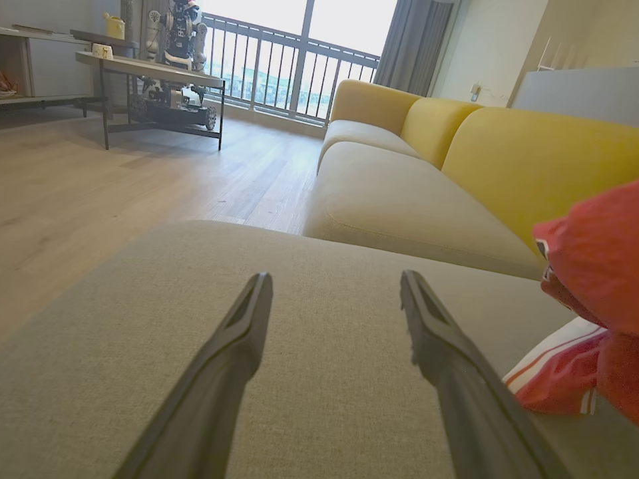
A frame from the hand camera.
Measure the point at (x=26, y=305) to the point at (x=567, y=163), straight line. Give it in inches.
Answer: 54.7 inches
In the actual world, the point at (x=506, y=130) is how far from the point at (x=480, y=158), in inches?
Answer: 6.1 inches
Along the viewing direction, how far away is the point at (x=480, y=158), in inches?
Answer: 51.2 inches
